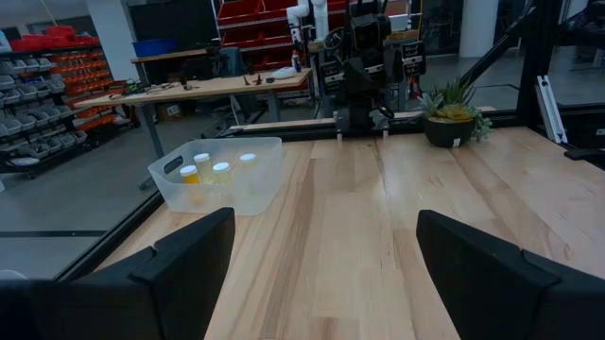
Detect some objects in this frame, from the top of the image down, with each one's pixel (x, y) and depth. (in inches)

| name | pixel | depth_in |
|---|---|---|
| red storage bin | [274, 34] | 146.1 |
| red storage bin | [247, 38] | 149.2 |
| blue plastic bin | [160, 46] | 164.0 |
| clear plastic bin | [32, 65] | 133.2 |
| clear plastic bin | [27, 93] | 131.1 |
| gray storage bin | [11, 96] | 126.6 |
| potted succulent plant | [449, 121] | 23.2 |
| gray storage bin | [27, 122] | 131.2 |
| clear plastic bin | [8, 127] | 125.0 |
| gray storage bin | [67, 141] | 142.3 |
| gray storage bin | [35, 150] | 134.1 |
| bottle with white cap | [204, 166] | 20.8 |
| bottle with white cap | [221, 170] | 19.0 |
| clear plastic bin | [252, 190] | 18.1 |
| wooden workbench | [337, 254] | 14.5 |

